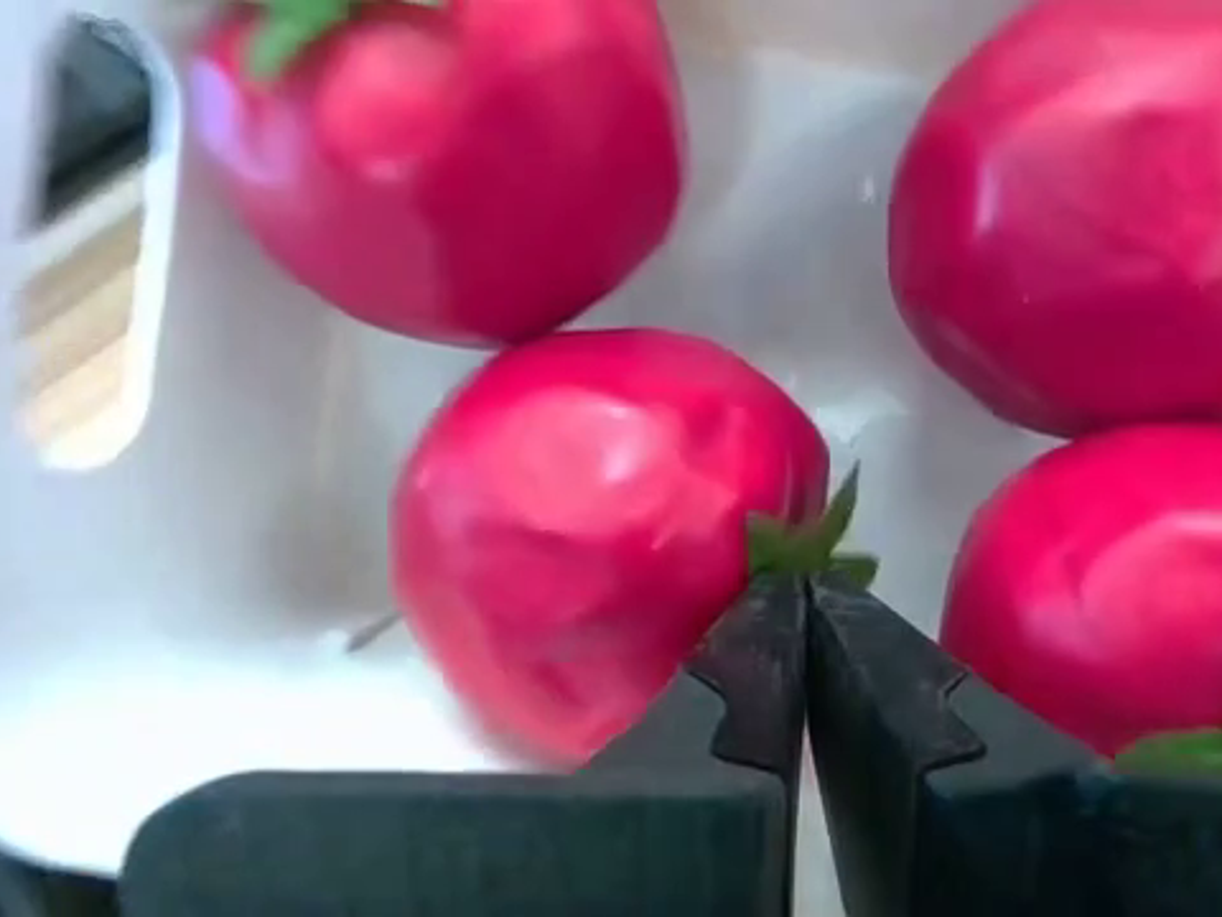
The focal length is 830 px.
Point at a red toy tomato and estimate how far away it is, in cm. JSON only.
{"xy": [449, 164], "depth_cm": 10.7}
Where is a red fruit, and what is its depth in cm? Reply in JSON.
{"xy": [1131, 164], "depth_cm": 9.4}
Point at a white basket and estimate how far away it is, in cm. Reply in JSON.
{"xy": [143, 587], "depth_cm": 12.8}
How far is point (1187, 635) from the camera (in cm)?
8.3
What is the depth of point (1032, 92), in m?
0.099
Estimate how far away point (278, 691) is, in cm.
13.7
